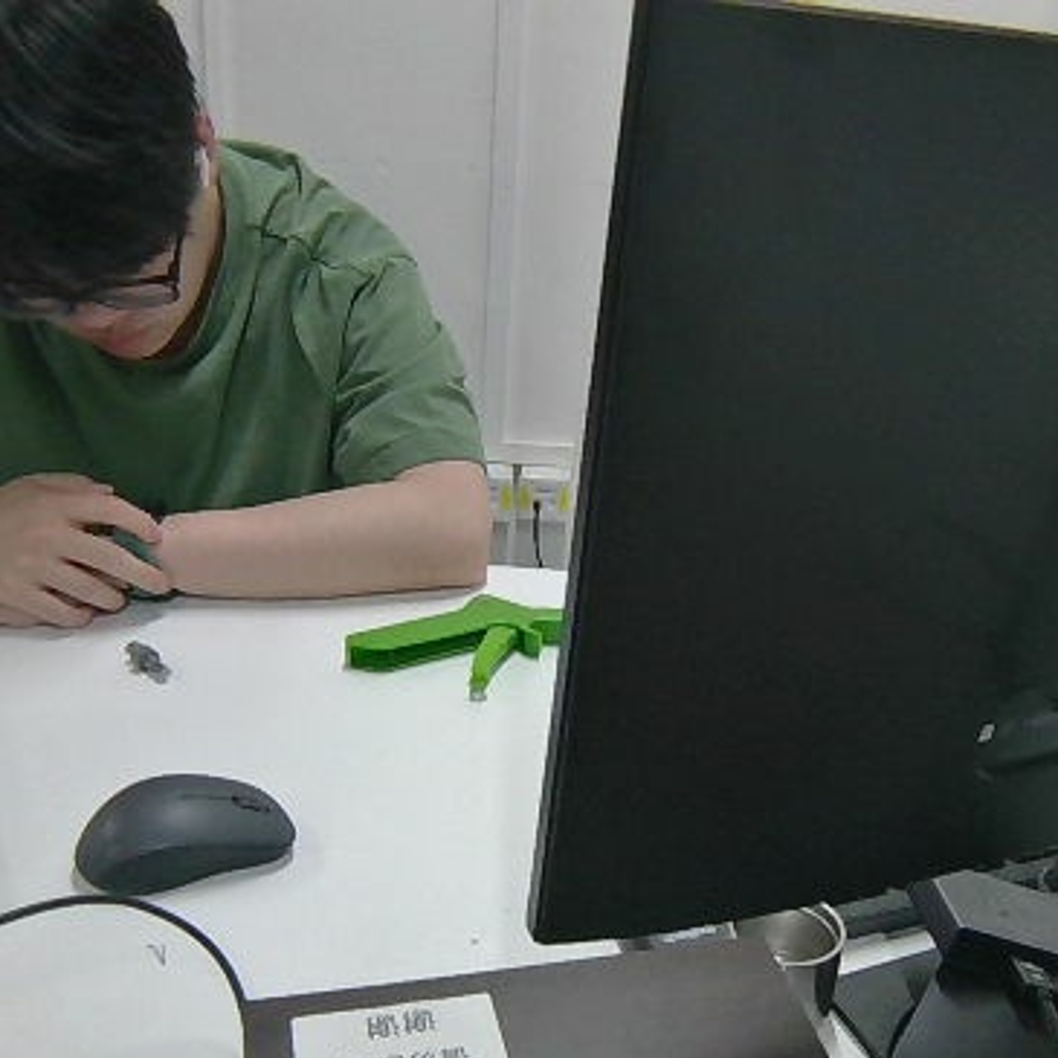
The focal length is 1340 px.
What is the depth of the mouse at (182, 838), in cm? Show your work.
Actual size ≈ 5.8 cm
Endpoints: (166, 776), (194, 880)
Apparent size = √((194 - 166)² + (880 - 776)²) = 108 px
Distance from the camera = focal length · actual size / apparent size = 1340 · 5.8 / 108 = 72.0 cm
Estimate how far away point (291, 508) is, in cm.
98.2
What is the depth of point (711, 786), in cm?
47.5
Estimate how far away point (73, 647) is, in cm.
90.1
